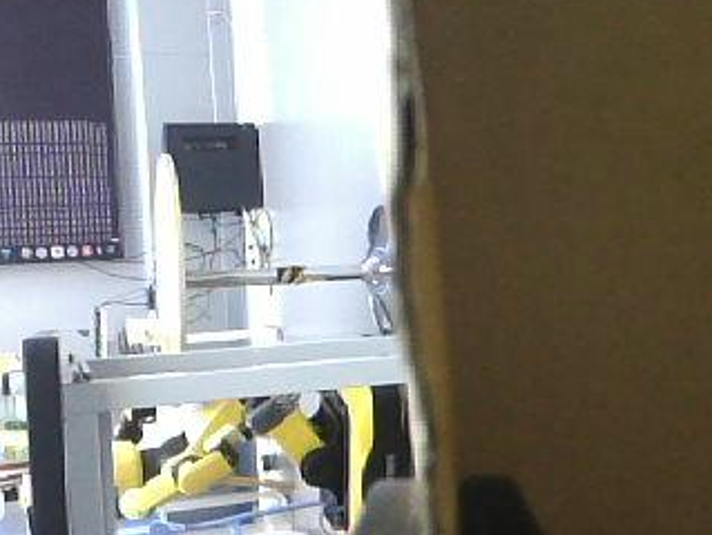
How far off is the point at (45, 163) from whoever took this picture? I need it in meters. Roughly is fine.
3.8
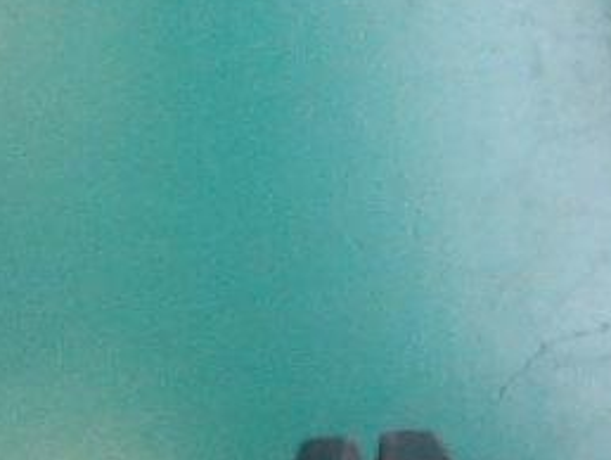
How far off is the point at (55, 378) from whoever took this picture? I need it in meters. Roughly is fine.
0.3
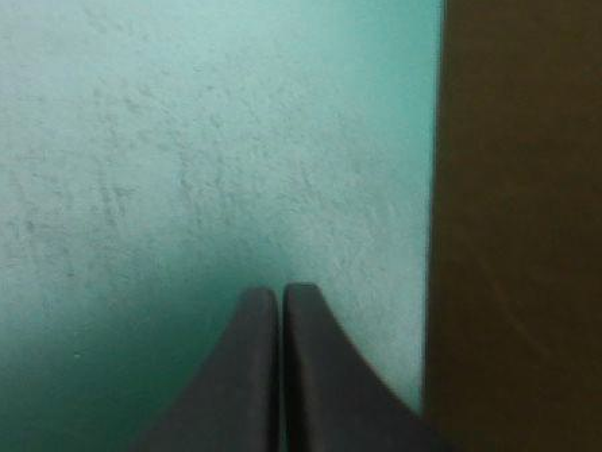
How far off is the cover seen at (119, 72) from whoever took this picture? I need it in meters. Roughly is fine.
0.4
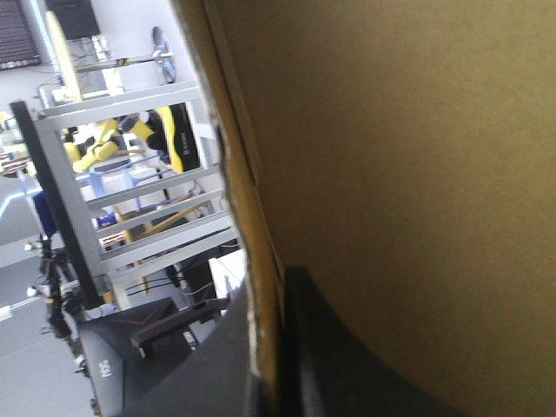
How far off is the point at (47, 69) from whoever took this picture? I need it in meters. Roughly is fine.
3.4
